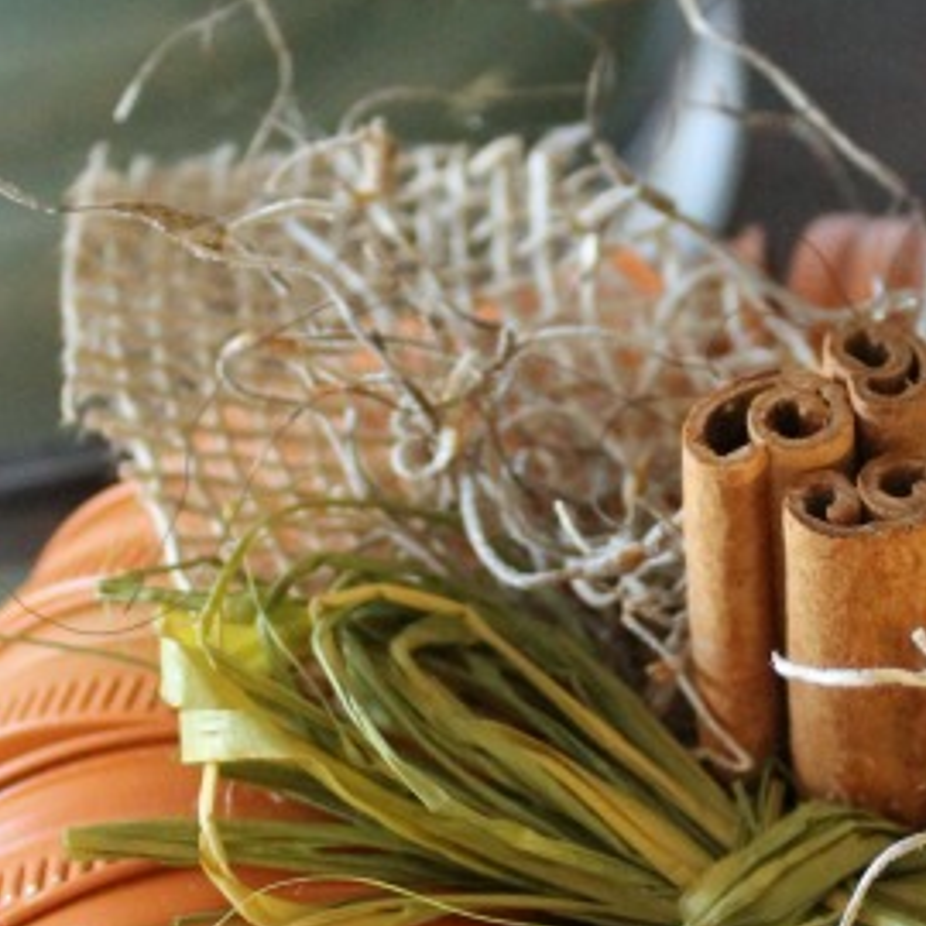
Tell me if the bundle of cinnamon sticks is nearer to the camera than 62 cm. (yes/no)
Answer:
Yes
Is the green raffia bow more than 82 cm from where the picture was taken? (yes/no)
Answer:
No
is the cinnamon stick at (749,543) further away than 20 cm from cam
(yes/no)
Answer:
Yes
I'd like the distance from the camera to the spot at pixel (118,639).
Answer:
41.9 cm
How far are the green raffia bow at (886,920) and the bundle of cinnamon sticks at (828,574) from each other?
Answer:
2.9 cm
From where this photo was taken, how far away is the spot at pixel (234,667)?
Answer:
39.4 cm
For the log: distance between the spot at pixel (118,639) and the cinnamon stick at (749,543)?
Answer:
6.4 cm
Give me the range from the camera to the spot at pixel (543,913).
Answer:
39.5 cm
